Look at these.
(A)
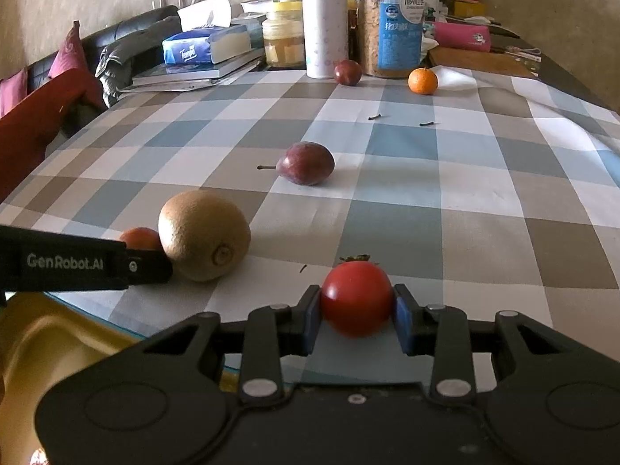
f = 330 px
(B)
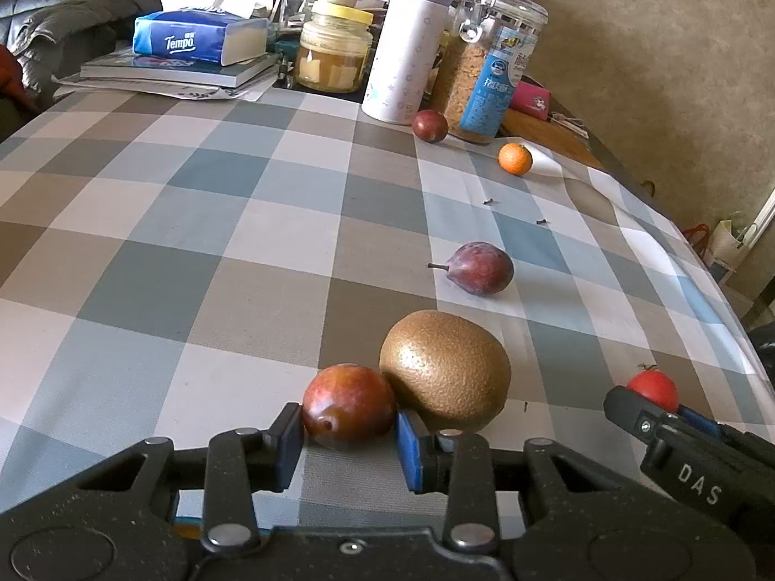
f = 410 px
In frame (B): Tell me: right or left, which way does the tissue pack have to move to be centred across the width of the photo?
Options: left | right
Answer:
right
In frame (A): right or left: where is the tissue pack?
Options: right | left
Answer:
left
